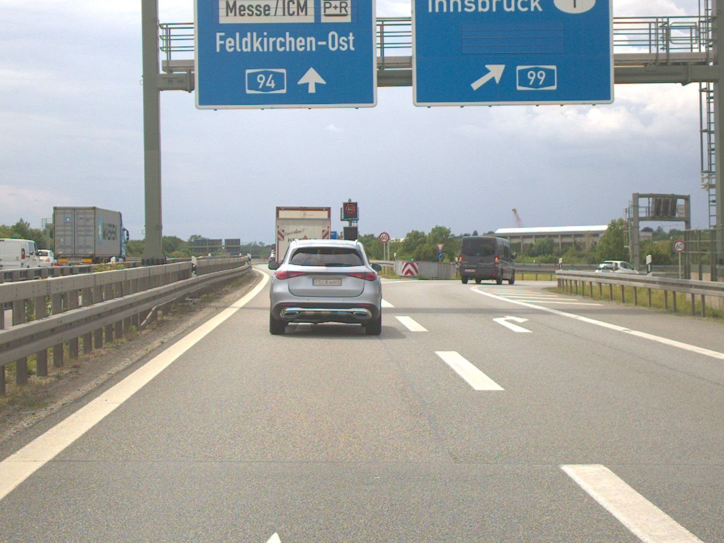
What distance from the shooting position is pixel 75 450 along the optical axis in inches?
459

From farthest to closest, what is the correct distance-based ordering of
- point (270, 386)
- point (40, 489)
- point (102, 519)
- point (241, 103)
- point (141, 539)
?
point (241, 103)
point (270, 386)
point (40, 489)
point (102, 519)
point (141, 539)

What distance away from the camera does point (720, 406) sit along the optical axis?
612 inches

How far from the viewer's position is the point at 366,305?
2560cm

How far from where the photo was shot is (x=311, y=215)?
63358 millimetres

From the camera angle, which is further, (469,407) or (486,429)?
(469,407)

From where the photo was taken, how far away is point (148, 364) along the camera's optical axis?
1989 centimetres

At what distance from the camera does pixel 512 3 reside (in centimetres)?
4221

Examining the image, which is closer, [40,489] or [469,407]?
[40,489]

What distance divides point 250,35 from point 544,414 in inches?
1129

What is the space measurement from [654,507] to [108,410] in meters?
6.64

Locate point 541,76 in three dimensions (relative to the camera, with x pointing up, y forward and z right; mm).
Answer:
(5092, 42229, 4710)

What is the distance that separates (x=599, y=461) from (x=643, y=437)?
1.54 meters

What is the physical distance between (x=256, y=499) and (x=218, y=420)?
14.4 feet

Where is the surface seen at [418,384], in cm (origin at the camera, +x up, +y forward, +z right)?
(-124, 1769, 62)

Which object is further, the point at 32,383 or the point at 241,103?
the point at 241,103

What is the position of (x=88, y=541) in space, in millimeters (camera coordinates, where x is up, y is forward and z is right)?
(-1346, 8012, -1372)

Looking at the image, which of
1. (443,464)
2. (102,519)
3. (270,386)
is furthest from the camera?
(270,386)

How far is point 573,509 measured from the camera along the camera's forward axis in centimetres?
928

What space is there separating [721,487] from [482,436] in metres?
2.95

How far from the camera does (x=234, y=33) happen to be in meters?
41.9

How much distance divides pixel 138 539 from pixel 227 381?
31.6 ft

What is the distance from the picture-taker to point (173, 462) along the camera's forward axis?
36.4ft
